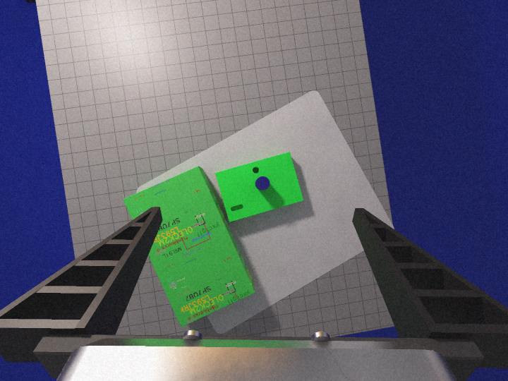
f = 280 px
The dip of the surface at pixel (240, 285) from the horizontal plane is 0°.
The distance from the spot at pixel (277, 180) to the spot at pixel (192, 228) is 7 inches.
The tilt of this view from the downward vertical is 3°.
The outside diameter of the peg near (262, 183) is 1 inch.
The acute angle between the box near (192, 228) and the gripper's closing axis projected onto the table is 66°.
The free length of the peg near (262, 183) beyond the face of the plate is 1 inch.
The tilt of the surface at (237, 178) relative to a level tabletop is 0°.
